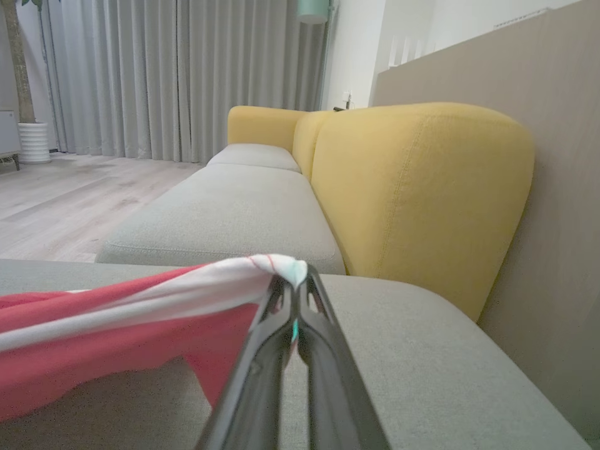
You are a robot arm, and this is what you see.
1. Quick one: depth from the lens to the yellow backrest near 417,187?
61.4 cm
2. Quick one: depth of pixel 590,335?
53.6 cm
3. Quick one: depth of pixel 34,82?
312.3 cm
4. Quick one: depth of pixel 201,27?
333.0 cm
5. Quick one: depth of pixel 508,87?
77.3 cm
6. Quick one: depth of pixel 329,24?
344.2 cm
